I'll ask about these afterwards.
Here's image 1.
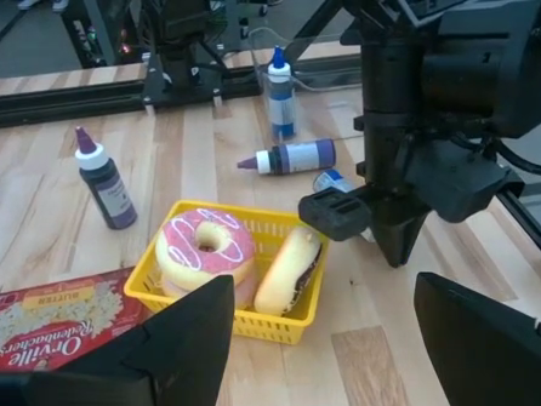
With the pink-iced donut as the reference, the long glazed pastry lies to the right in the picture.
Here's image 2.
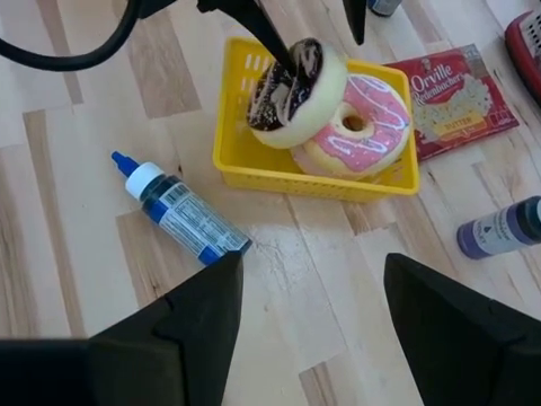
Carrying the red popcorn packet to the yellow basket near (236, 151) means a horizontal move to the left in the frame.
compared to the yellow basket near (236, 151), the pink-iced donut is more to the right in this shot.
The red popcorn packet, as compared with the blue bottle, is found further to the right in the image.
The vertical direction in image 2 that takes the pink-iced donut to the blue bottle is down.
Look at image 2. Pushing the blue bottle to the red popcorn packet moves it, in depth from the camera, farther
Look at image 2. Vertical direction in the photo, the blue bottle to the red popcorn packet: up.
